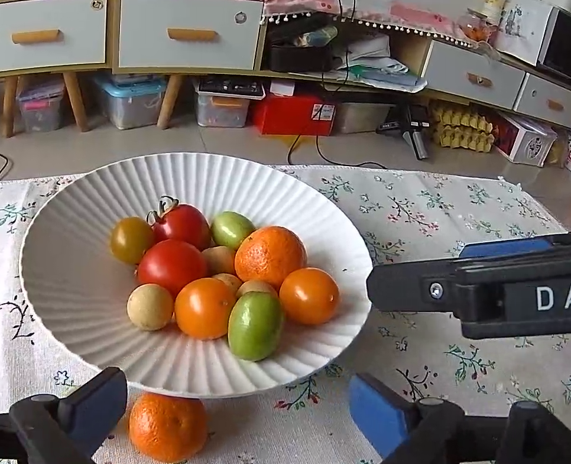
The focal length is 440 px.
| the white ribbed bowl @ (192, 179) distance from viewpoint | 12.6 in |
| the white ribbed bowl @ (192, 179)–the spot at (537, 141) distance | 67.0 in |
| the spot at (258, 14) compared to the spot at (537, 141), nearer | The spot at (258, 14) |
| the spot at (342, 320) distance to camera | 9.1 in |
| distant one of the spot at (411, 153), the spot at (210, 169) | The spot at (411, 153) |
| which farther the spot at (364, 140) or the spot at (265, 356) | The spot at (364, 140) |
